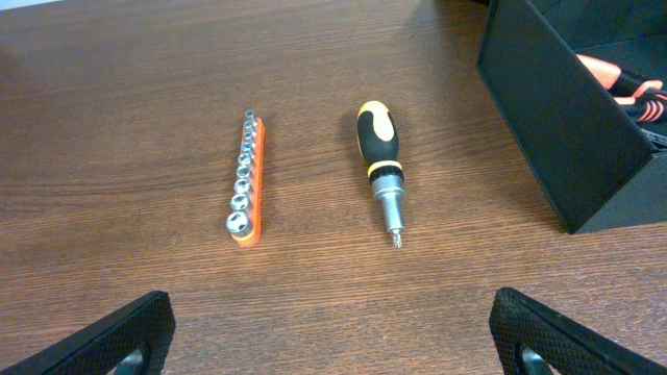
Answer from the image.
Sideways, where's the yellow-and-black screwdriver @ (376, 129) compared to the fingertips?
Right 3.2 cm
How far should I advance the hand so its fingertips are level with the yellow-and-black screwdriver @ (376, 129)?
17.1 cm
